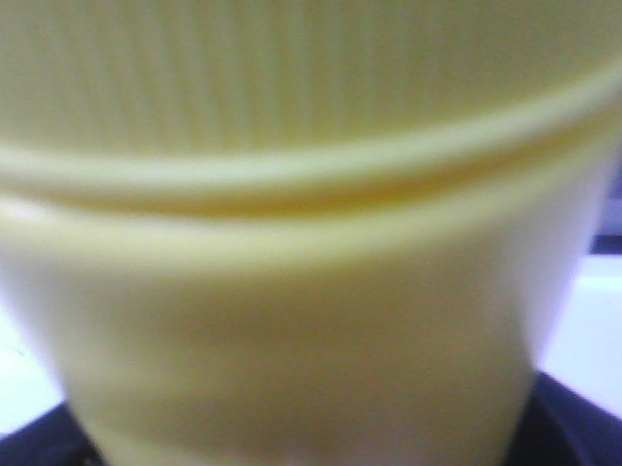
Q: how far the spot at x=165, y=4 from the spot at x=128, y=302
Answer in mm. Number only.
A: 98
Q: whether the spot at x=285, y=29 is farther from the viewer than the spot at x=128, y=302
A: yes
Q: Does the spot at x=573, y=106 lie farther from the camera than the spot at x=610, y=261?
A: no
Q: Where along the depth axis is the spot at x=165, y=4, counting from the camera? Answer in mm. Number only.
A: 153
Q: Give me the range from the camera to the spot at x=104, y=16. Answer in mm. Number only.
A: 155
